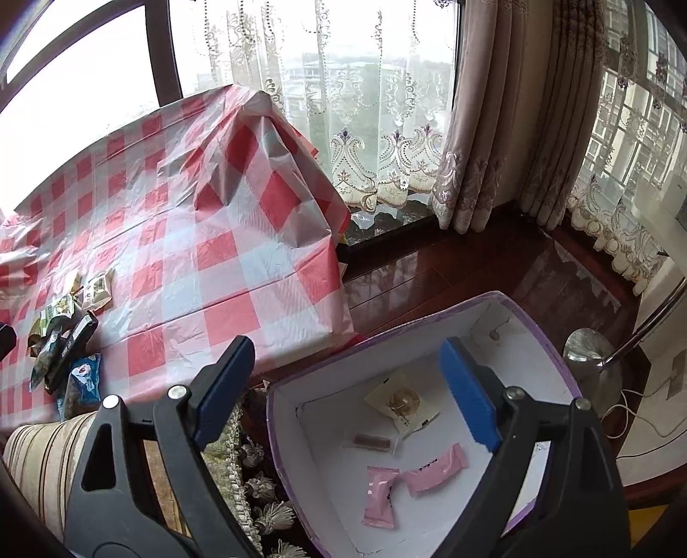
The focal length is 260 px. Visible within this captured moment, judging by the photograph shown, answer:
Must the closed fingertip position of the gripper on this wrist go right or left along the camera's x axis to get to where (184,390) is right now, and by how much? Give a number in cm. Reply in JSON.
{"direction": "left", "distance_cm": 5.4}

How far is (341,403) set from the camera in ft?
1.039

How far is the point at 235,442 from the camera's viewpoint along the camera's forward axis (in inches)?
6.56

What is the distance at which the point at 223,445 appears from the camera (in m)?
0.156

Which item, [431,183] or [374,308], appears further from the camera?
[431,183]

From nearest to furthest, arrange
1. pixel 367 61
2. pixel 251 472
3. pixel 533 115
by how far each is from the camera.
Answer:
pixel 251 472, pixel 367 61, pixel 533 115

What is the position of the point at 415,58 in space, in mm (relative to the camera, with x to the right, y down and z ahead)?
(234, -725, 686)

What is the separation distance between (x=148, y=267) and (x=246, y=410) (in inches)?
9.63

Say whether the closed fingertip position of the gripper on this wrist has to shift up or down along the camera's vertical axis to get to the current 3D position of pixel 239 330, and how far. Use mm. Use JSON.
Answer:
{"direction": "down", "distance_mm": 25}

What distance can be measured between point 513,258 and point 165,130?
157.2 cm

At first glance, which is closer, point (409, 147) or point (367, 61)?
point (367, 61)

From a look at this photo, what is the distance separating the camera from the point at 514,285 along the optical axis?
1.132 metres

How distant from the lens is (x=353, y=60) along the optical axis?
631 millimetres

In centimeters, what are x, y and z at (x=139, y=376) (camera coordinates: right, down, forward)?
(-21.7, 11.4, 19.4)

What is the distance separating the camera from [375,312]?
102.7cm

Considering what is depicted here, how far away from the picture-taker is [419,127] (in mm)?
954

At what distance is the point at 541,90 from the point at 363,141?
94.5cm

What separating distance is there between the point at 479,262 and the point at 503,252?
0.203 metres

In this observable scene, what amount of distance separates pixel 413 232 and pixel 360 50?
2.749 ft

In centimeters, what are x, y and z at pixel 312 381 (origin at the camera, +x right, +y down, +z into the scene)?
(-3.9, 12.4, 26.6)

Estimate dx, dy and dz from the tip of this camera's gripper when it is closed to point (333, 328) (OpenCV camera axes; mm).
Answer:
(-15, 21, 113)

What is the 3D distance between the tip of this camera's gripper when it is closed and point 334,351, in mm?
130

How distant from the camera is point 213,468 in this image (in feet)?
0.430

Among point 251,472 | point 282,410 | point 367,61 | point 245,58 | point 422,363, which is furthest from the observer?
point 367,61

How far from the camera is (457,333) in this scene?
1.163 feet

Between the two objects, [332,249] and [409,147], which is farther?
[409,147]

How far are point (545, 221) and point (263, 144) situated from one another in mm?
1537
